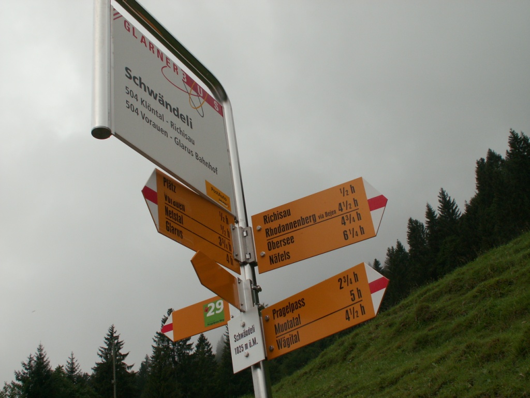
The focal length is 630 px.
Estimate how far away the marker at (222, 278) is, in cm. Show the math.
Opposite edges: (190, 261), (247, 300)
Actual size across the view ≈ 23.8 cm
Size in the image = √((247 - 190)² + (300 - 261)²) = 69 px
Depth = focal length × actual size / size in the image = 630 × 23.8 / 69 = 217.3 cm
